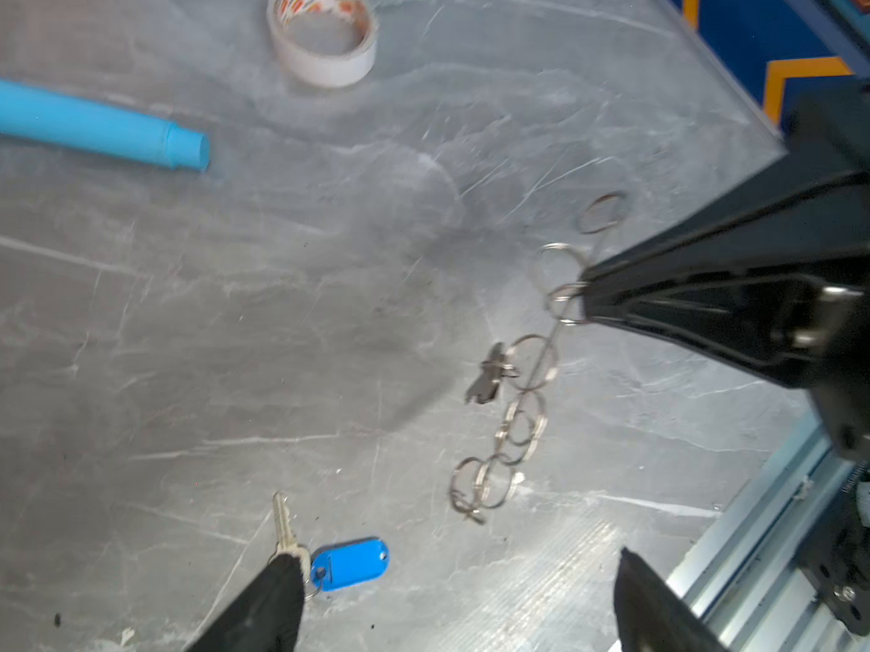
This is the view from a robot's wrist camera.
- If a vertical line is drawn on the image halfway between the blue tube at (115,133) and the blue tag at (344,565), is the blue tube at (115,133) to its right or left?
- left
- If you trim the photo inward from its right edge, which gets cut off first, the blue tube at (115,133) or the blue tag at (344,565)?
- the blue tag
